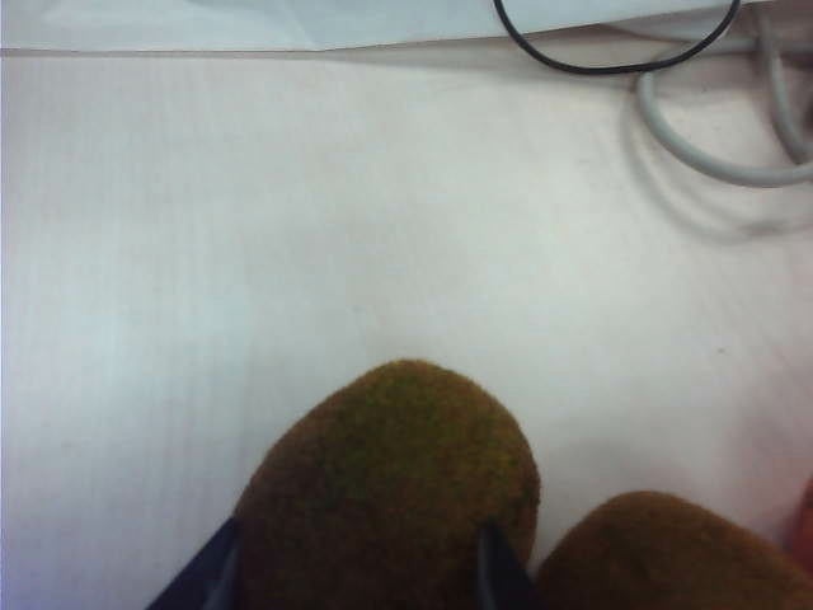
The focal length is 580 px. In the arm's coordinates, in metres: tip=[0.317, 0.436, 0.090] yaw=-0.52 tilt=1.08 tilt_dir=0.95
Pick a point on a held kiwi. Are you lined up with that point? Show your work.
Held kiwi: pixel (394, 483)
Going straight down, the gripper lands at: (359, 528)
Gap right in the image ≈ 0.005 m
Gap up in the image ≈ 0.006 m
Image right, in the arm's axes = (cos(yaw), sin(yaw)) = (cos(-0.52), sin(-0.52)) = (0.868, -0.497)
Image up, in the arm's axes = (-sin(yaw), cos(yaw)) = (0.497, 0.868)
Move = gap right × image right + gap up × image up = 0.005 × (0.868, -0.497) + 0.006 × (0.497, 0.868) = (0.007, 0.003) m
New position = tip + move = (0.317, 0.436) + (0.007, 0.003) = (0.324, 0.439) m
Distance to move = √(0.007² + 0.003²) = 0.008 m
Lined up (within 0.02 m)? 0.008 < 0.02, so yes
